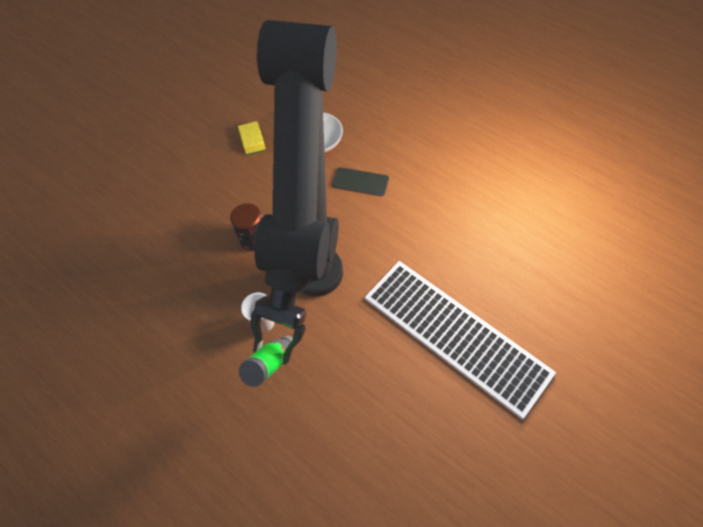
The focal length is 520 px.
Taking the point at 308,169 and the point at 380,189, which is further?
the point at 380,189

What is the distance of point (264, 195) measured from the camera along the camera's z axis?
55.60 inches

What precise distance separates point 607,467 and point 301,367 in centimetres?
66.0

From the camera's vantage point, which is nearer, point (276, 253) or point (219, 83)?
point (276, 253)

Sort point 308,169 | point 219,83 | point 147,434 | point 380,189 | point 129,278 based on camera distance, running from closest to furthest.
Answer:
point 308,169 < point 147,434 < point 129,278 < point 380,189 < point 219,83

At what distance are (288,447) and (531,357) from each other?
1.829ft

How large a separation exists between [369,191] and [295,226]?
58.4 centimetres

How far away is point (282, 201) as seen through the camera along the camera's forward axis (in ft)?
2.769

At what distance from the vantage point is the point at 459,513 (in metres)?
1.012

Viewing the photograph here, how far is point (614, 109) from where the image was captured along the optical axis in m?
1.529

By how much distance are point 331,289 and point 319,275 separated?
36.9cm

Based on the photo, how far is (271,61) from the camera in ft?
2.628

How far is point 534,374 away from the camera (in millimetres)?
1126

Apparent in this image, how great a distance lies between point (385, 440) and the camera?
1.084 m

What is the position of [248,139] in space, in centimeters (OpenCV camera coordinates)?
(-29.1, -35.0, 147.0)

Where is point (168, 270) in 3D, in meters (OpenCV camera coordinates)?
(-0.458, 0.019, 1.304)

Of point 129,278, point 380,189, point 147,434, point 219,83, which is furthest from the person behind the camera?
point 219,83

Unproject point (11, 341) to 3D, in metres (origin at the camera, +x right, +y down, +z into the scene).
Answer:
(-0.796, 0.182, 1.223)

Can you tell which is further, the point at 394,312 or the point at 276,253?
the point at 394,312

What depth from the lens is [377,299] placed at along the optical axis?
1230 millimetres

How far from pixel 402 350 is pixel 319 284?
246mm

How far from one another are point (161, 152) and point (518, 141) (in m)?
1.022

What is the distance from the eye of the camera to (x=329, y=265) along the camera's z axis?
121.8 cm
